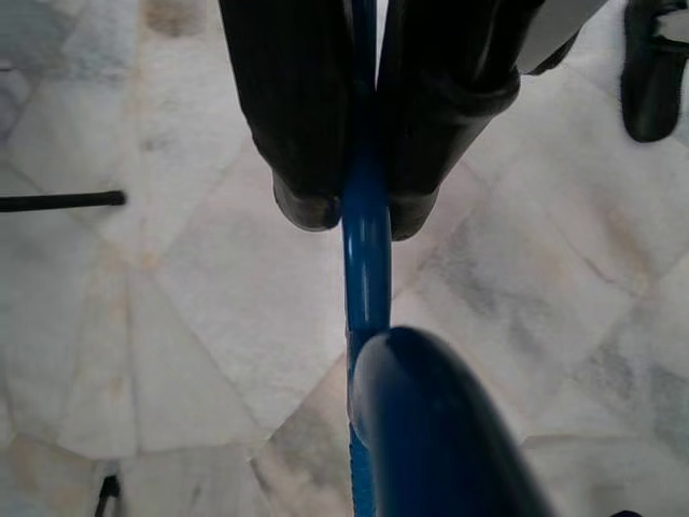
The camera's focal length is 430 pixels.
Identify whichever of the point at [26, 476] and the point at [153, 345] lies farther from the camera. the point at [26, 476]
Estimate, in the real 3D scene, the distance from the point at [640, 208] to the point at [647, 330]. 17.6 centimeters
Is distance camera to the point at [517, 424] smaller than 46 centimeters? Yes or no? no
